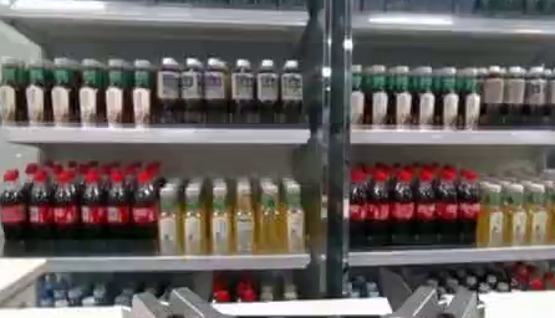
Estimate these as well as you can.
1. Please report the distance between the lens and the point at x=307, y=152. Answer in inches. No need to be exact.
48
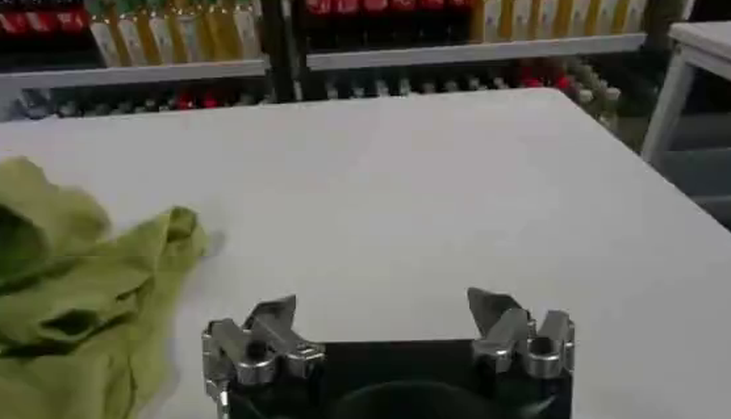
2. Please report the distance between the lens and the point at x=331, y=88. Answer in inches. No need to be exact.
51
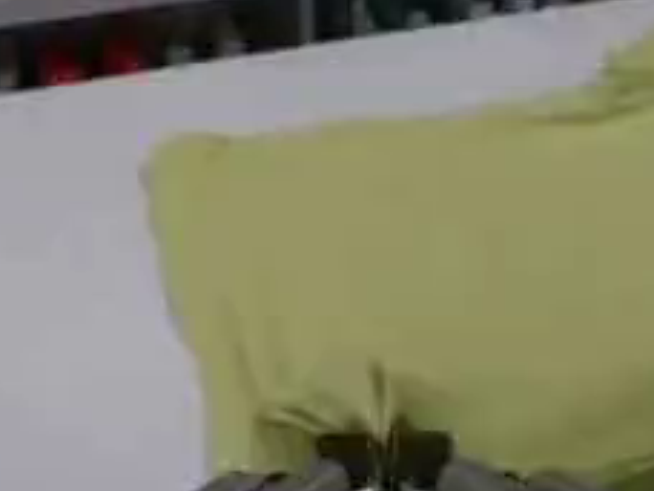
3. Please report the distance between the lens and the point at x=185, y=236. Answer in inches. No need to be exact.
17
